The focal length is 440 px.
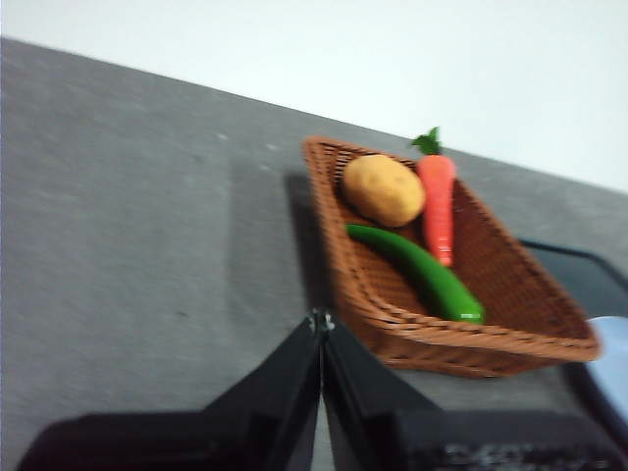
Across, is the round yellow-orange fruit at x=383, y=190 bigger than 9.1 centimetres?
no
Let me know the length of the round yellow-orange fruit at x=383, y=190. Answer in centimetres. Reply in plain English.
Approximately 9.2 centimetres.
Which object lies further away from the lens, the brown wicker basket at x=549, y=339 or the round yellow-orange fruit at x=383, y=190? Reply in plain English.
the round yellow-orange fruit
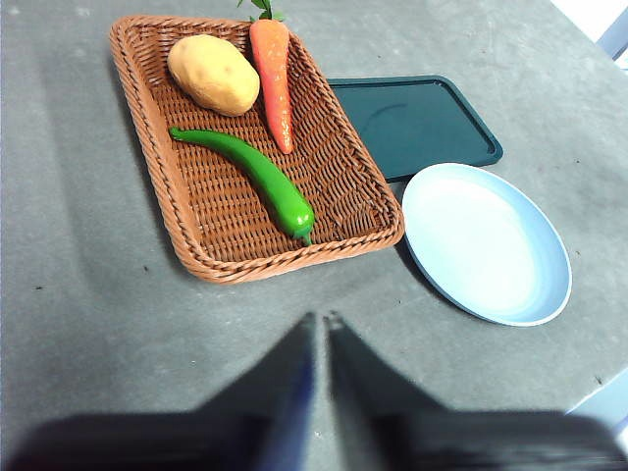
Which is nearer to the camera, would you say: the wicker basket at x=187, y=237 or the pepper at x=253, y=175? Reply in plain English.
The closer one is the wicker basket.
